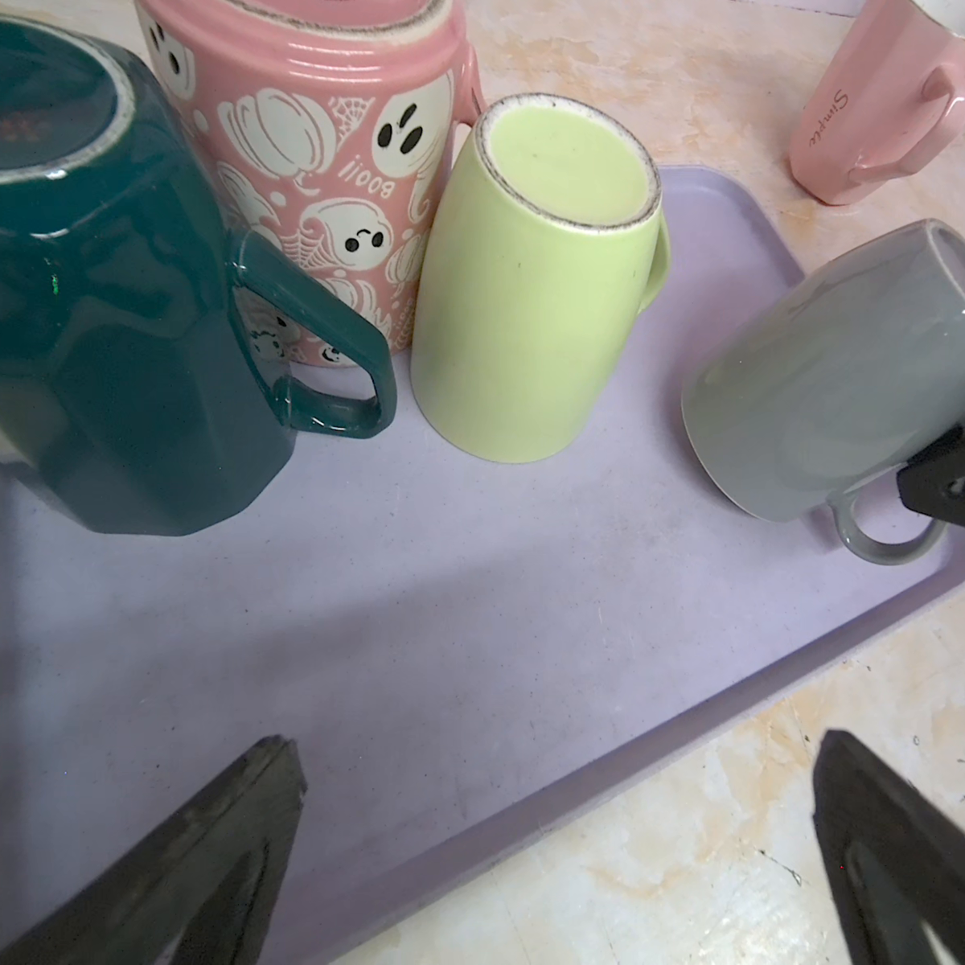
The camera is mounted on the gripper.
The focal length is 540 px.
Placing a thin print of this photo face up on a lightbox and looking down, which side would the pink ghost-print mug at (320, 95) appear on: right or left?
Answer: left
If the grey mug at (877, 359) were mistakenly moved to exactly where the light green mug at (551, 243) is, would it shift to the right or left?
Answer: left
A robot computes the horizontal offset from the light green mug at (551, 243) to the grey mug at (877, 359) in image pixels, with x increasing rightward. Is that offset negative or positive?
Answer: positive
